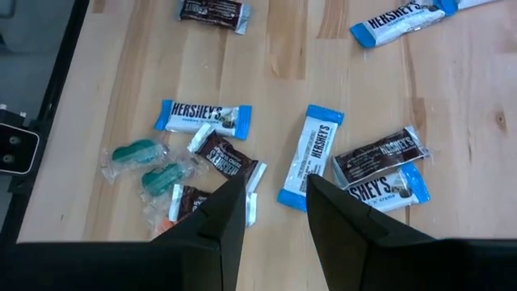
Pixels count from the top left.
Question for the scene: gripper goes 5 centimeters ahead in its facing direction — is the green sweet @ (160,179) still beyond it?
=> yes
which way to nudge the arm for the green sweet @ (160,179), left or right
Reply in plain English.
=> With the gripper as reference, the green sweet @ (160,179) sits to the left.
